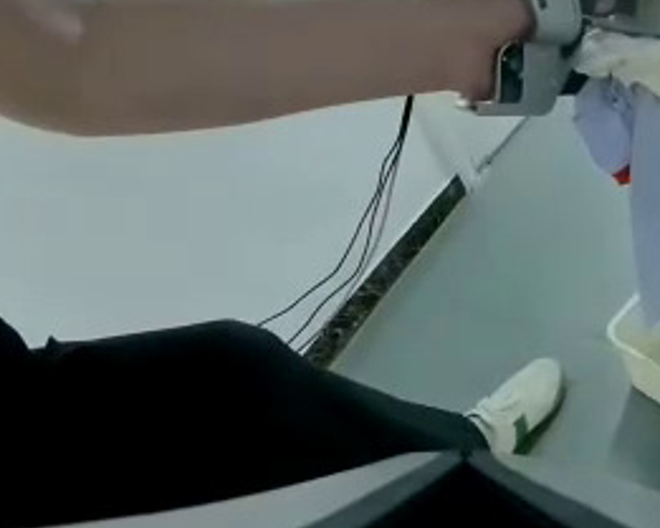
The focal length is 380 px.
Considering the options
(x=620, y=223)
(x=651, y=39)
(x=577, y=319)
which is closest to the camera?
(x=651, y=39)

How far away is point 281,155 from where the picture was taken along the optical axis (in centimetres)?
106.4

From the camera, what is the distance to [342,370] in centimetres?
108.5

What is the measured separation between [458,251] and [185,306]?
77.9 cm

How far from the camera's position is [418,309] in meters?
1.056

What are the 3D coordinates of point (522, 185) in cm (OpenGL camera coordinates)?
(64.9, 28.3, -118.5)

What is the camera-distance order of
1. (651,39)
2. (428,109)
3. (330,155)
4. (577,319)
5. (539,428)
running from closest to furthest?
(651,39)
(539,428)
(577,319)
(330,155)
(428,109)

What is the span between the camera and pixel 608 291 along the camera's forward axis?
65.3 centimetres

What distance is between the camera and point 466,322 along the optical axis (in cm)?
89.0

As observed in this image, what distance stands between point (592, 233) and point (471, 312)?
38.4cm

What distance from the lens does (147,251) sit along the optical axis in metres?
0.917

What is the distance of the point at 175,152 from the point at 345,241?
518mm

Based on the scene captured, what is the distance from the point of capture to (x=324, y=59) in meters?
0.228

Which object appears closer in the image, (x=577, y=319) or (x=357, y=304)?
(x=577, y=319)

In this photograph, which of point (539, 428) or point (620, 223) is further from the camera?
point (620, 223)

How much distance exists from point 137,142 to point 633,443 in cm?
116.2

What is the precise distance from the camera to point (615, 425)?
46.3 centimetres

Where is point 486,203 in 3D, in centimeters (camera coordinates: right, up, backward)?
(53.7, 22.0, -124.4)

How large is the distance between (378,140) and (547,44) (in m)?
1.044

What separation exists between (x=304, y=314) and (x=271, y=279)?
0.140m

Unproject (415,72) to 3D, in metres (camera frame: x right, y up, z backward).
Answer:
(0.049, 0.126, -0.231)

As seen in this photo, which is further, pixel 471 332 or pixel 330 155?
pixel 330 155

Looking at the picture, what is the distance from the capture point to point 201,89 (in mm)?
237
